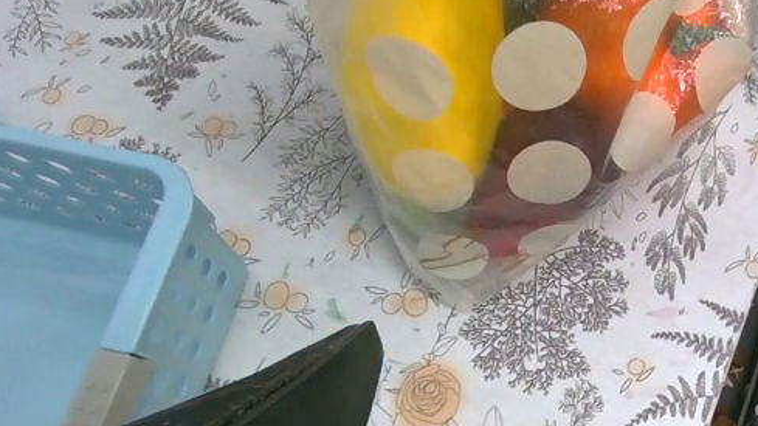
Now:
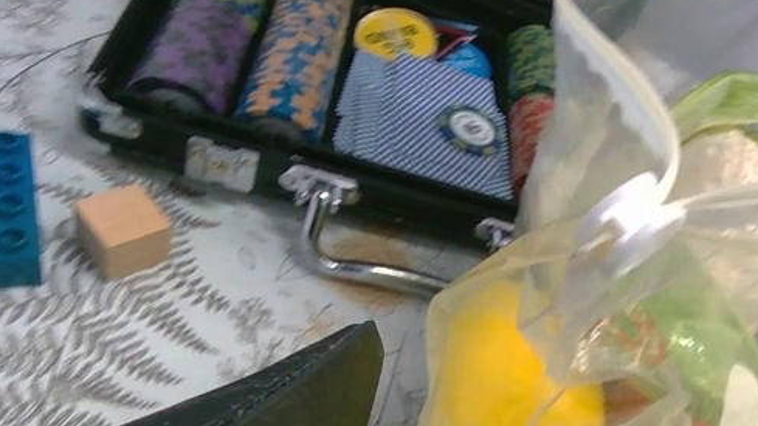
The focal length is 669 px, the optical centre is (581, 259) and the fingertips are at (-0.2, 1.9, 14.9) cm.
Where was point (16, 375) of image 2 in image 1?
[157, 18]
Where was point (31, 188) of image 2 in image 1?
out of view
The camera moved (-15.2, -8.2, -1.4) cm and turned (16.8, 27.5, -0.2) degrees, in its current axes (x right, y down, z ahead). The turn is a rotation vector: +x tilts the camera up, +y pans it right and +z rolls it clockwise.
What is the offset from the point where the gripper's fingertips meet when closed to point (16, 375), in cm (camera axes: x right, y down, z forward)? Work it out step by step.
Match in image 1: (157, 18)
Lens distortion: small
With the camera's turn undone = (157, 18) rotated by (-16.8, -27.5, 0.2) degrees = (-478, 144)
Parallax in x = -478 - 16 = -494 px
Pixels from centre = -478 - 581 = -1059 px
Depth = (focal length · move right - pixels from centre · move ahead) / parallax = (669 · (-15.2) - (-1059) · (-1.4)) / (-494) = (-10168.8 - 1482.6) / (-494) = -11651.4 / (-494) = 23.6 cm
Right of the camera ≈ -20.2 cm
Down from the camera ≈ 4.2 cm
From the fingertips = (right, down, depth) - fingertips = (-20.2, 4.2, 23.6) - (-0.2, 1.9, 14.9) = (-20.0, 2.3, 8.7) cm
Between the fingers? no
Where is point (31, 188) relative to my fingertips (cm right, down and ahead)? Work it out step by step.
Match in image 1: out of view, so can't triangulate
Depth by eye ≈ 26.0 cm
Right of the camera ≈ -21.7 cm
Down from the camera ≈ -2.8 cm
From the fingertips = (right, down, depth) - fingertips = (-21.7, -2.8, 26.0) - (-0.2, 1.9, 14.9) = (-21.5, -4.7, 11.1) cm
Between the fingers? no
